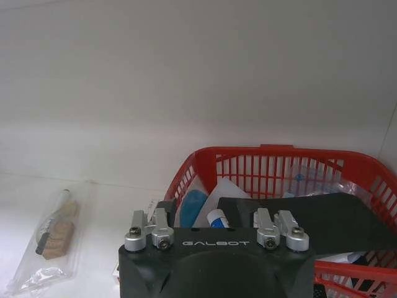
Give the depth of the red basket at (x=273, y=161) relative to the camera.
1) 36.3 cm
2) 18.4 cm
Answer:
1)
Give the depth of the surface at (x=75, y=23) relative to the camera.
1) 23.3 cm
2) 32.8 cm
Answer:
2)
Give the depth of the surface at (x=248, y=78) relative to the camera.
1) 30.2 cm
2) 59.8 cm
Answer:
1)
